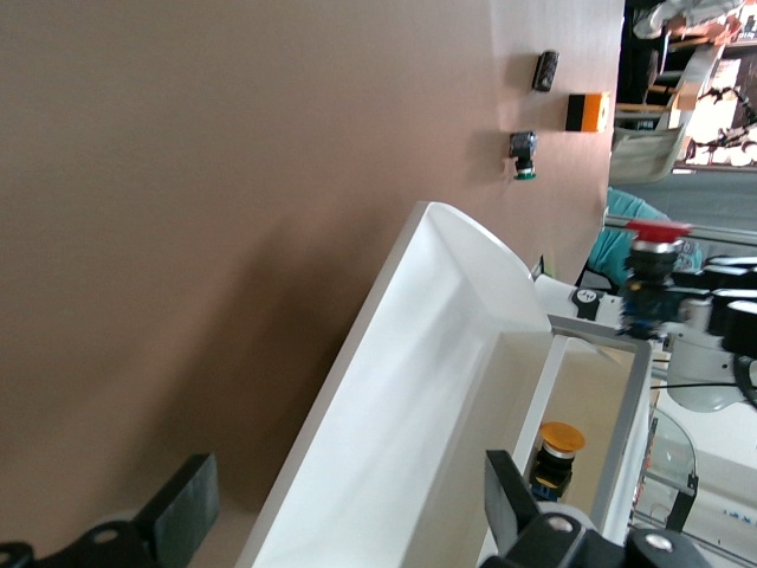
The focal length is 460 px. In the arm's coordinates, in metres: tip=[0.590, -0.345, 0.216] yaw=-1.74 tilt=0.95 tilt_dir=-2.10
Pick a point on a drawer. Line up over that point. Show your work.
Drawer: pixel (438, 391)
Spot straight below the gripper: (86, 314)
Error right in the image ≈ 0.189 m
Error up in the image ≈ -0.104 m
Image right, in the arm's axes = (cos(yaw), sin(yaw)) = (cos(-1.74), sin(-1.74)) = (-0.168, -0.986)
Image up, in the arm's axes = (-sin(yaw), cos(yaw)) = (0.986, -0.168)
Move = error right · image right + error up · image up = 0.189 · (-0.168, -0.986) + (-0.104) · (0.986, -0.168) = (-0.134, -0.169) m
Target = tip + move = (0.590, -0.345) + (-0.134, -0.169) = (0.456, -0.514) m
Length of the move = √((-0.134)² + (-0.169)²) = 0.216 m
Lined up to begin with (within 0.02 m)? 0.216 ≥ 0.02, so no
